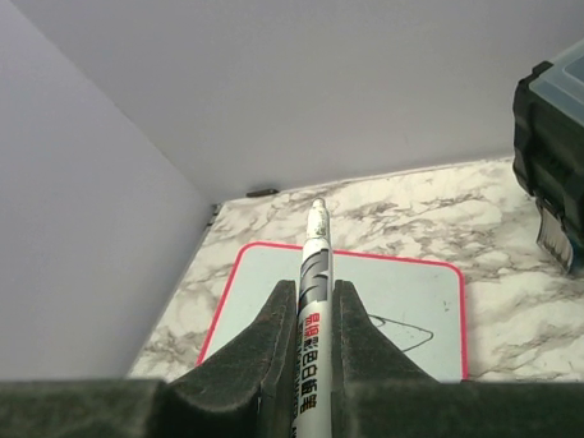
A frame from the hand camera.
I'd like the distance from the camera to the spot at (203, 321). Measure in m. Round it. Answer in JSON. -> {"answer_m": 0.89}
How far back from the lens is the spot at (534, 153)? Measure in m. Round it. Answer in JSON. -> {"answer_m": 0.54}
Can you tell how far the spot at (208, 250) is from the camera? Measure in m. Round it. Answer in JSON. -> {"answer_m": 1.03}
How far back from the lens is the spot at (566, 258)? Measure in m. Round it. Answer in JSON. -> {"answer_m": 0.56}
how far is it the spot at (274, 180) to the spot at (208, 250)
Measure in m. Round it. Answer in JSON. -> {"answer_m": 0.19}
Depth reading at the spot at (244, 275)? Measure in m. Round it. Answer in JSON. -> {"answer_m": 0.66}
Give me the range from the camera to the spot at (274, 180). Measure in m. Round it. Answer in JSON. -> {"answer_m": 1.03}
